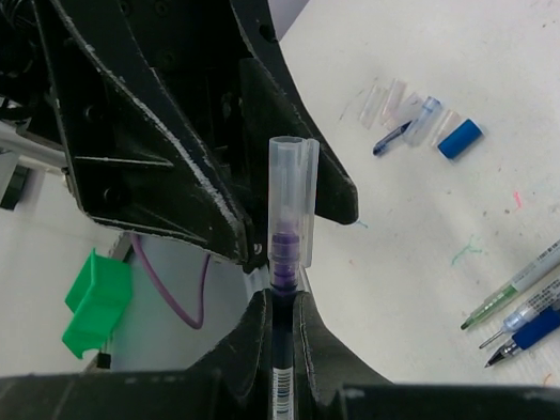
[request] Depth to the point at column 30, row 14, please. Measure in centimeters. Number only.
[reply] 19.5
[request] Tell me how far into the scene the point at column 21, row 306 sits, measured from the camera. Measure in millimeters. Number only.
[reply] 2056
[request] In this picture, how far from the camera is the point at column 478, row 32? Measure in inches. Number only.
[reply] 13.9
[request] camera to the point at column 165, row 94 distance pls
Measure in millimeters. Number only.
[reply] 126
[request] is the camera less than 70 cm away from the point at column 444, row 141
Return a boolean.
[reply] true
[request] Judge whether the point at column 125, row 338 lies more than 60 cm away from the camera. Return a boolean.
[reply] true
